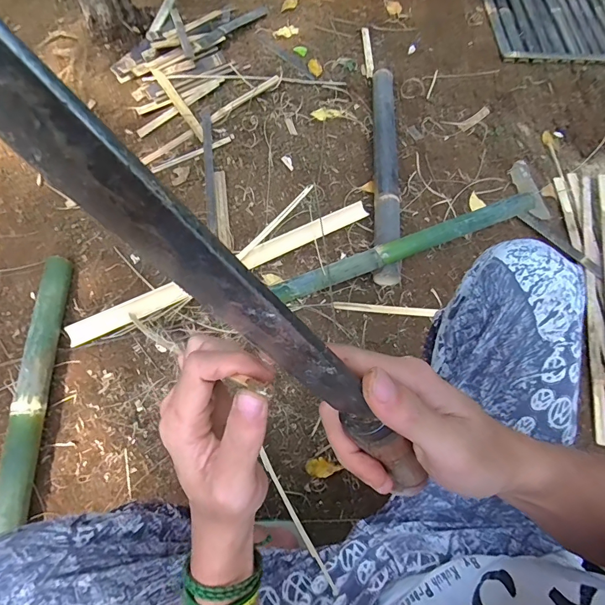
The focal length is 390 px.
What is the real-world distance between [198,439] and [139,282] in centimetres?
76.5

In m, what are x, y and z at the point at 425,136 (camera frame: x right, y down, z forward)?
(0.356, -0.479, 1.129)

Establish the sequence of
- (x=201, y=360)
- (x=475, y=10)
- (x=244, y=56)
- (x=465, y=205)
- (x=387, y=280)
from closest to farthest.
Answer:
(x=201, y=360) → (x=387, y=280) → (x=465, y=205) → (x=244, y=56) → (x=475, y=10)

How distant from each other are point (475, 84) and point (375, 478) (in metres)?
1.406

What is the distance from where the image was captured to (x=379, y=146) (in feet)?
3.463

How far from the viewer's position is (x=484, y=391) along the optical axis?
0.423 m

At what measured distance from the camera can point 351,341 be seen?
873 mm

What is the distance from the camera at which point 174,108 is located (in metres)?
1.035

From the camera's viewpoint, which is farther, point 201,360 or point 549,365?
point 549,365

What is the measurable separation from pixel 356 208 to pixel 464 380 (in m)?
0.625

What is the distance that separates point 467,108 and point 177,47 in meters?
0.863

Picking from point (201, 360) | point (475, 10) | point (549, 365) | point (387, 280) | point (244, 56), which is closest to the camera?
point (201, 360)

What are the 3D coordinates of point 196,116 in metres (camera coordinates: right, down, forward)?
(-0.282, -0.491, 1.034)

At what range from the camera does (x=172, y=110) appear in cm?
103.8

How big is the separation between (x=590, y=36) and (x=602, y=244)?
95.3 cm

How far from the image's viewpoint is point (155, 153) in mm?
1003

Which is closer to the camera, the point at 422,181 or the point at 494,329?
the point at 494,329

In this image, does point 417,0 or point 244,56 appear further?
point 417,0

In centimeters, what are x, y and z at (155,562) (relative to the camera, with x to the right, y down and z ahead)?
(-13.6, 23.9, 36.0)

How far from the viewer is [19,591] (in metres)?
0.290

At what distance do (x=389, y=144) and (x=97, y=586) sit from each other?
1.052m

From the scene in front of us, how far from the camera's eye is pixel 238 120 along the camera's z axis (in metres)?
1.048

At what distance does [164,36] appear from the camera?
1079mm
